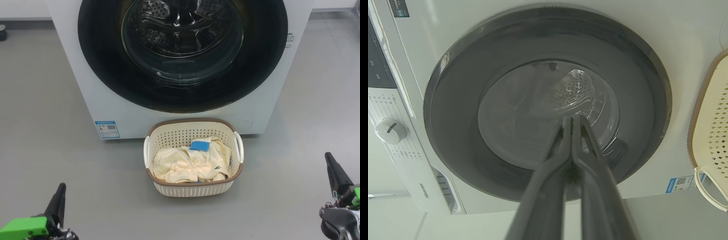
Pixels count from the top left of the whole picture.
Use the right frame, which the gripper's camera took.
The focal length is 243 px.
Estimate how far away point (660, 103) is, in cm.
46.2
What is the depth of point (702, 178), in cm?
51.9
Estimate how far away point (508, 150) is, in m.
0.539
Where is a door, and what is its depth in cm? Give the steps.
Pixel: (458, 88)
Edges: (424, 122), (667, 77)
Apparent span = √((667 - 424)² + (122 - 77)²) = 247 px
Physical span ≈ 43.6 cm
Depth = focal length × physical span / apparent span = 243 × 43.6 / 247 = 42.9 cm
